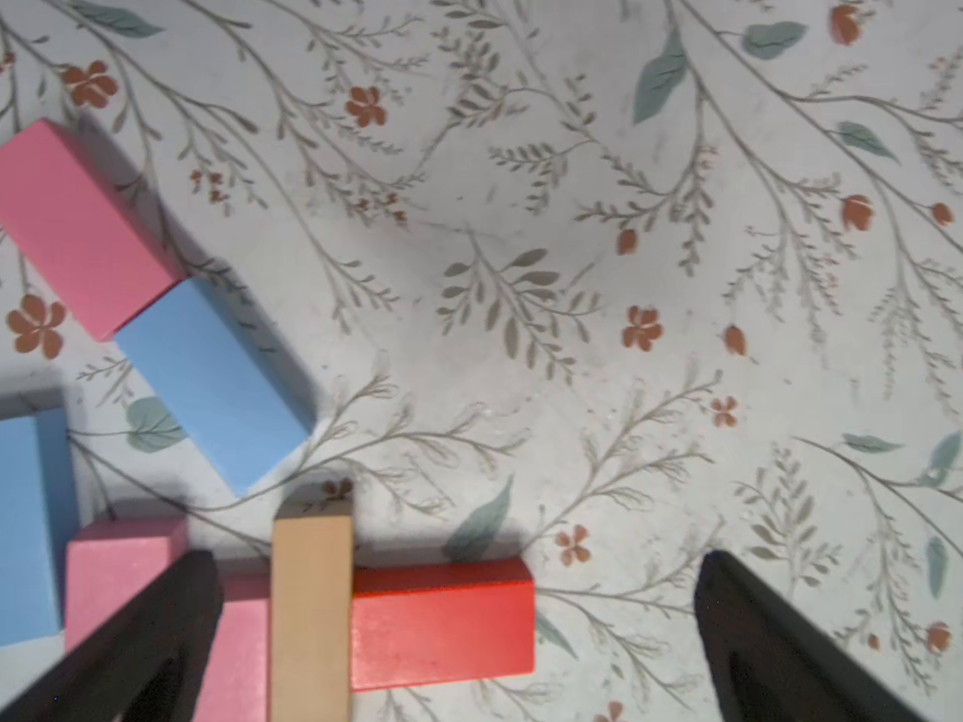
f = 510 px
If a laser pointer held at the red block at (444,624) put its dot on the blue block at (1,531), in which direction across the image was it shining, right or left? Left
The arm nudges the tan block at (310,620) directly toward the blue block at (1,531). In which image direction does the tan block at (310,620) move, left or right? Left
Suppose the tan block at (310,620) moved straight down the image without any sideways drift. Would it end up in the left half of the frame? Yes
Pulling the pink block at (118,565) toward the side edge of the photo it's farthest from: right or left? Right
